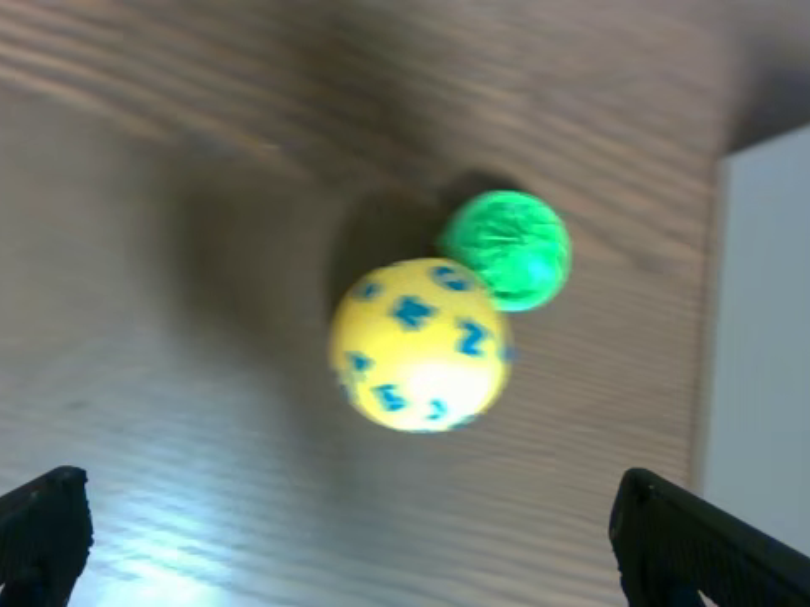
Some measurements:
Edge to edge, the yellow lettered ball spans 6.1 cm.
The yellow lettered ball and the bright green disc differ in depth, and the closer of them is the yellow lettered ball.
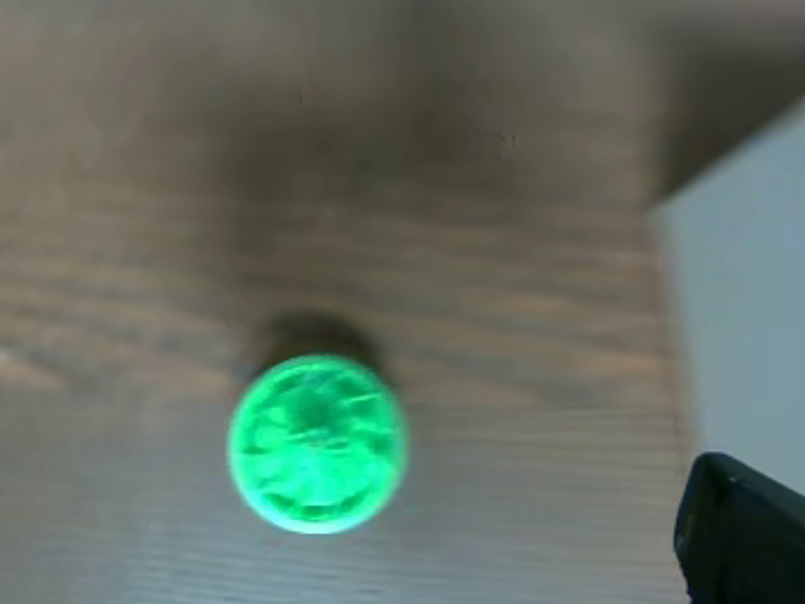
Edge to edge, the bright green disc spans 5.3 cm.
